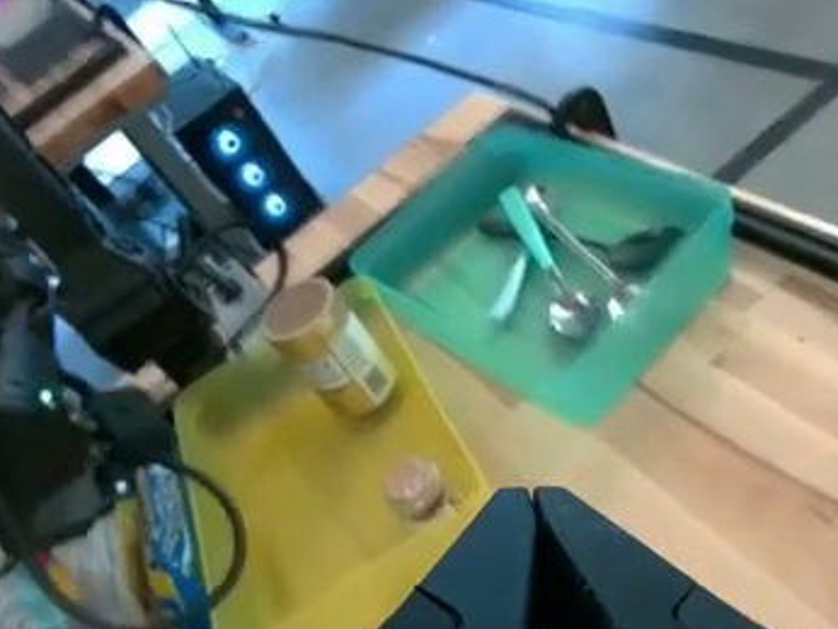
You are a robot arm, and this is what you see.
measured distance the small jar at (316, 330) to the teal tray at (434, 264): 193 mm.
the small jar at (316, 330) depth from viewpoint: 540 mm.
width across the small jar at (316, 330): 53 mm.
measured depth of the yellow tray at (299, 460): 625 mm.
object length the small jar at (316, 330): 109 mm.
